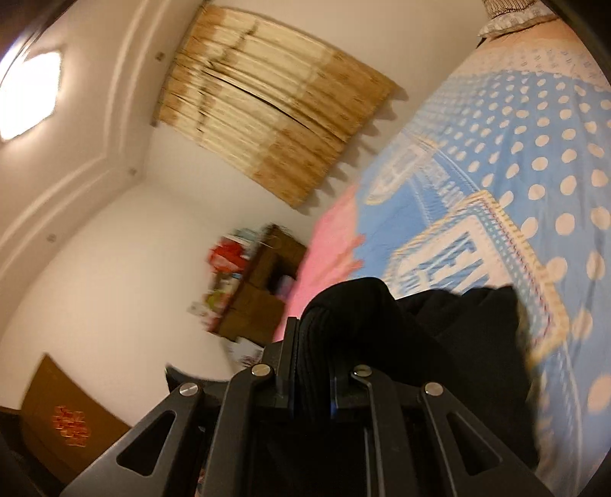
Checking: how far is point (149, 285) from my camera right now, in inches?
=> Its depth is about 73.2in.
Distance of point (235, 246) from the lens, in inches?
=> Point (235, 246) sits about 92.6in away.
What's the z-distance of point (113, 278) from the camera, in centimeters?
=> About 166.8cm.
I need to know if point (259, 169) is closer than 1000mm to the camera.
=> Nope
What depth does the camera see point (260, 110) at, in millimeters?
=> Roughly 1616mm.
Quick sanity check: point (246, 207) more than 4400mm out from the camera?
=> Nope
